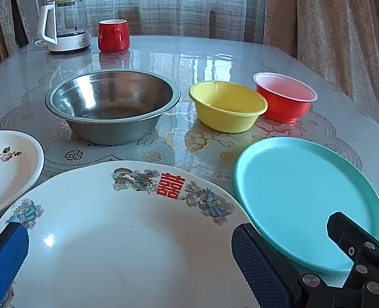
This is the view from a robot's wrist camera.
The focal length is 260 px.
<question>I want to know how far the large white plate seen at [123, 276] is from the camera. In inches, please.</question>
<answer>6.7 inches</answer>
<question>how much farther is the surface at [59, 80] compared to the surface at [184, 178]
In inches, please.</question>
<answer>10.1 inches</answer>
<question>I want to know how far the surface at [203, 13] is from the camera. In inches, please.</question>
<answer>43.1 inches</answer>
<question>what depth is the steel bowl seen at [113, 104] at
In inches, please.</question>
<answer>15.0 inches</answer>
